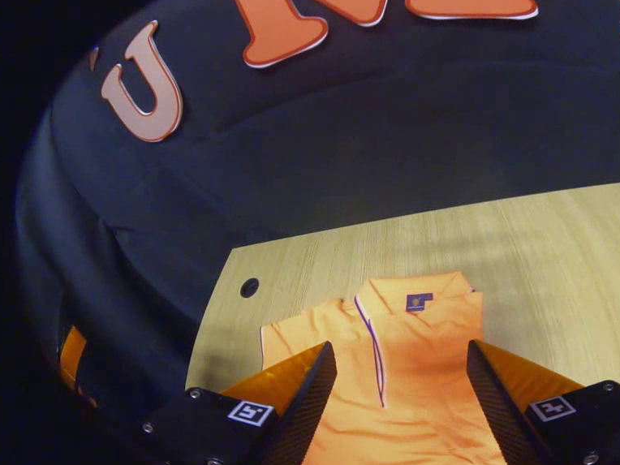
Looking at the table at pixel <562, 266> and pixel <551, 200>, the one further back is pixel <551, 200>.
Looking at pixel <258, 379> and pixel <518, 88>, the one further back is pixel <518, 88>.
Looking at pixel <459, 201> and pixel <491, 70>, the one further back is pixel <459, 201>.
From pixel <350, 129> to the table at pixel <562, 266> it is 390 millimetres.
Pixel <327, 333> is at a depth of 372 millimetres.
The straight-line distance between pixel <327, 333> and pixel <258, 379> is 285 millimetres.
